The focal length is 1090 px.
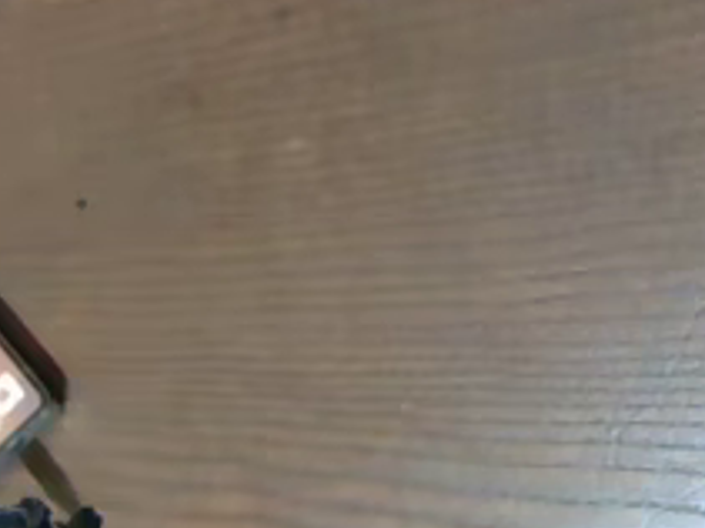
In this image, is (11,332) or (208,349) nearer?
(208,349)

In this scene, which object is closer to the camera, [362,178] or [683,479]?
[683,479]

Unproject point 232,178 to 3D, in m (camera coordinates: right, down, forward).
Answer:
(-0.032, -0.024, 0.313)

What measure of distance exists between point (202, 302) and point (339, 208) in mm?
54

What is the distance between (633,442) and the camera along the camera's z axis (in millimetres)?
251

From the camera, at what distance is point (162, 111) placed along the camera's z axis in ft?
1.069

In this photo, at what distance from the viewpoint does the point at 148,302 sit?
0.334 m

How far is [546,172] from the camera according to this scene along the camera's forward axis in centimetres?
25.8

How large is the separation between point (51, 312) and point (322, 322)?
0.101 metres

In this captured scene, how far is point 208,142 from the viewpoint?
317 mm

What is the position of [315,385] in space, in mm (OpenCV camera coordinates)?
(-8, 32, 302)

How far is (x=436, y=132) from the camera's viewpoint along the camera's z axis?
27.4 centimetres

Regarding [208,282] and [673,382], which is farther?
[208,282]

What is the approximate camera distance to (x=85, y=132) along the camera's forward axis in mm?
344

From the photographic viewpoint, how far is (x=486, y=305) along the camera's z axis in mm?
270

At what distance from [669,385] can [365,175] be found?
0.315ft

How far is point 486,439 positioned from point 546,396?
0.067 ft

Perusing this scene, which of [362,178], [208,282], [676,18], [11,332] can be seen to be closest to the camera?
[676,18]

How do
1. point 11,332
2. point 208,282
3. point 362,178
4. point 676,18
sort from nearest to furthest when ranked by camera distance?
point 676,18, point 362,178, point 208,282, point 11,332

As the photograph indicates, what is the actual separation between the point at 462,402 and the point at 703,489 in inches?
2.53

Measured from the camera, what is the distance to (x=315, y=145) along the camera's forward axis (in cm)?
29.6

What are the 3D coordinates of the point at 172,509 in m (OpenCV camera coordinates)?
(-0.049, 0.070, 0.335)

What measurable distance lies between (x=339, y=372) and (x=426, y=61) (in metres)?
0.085
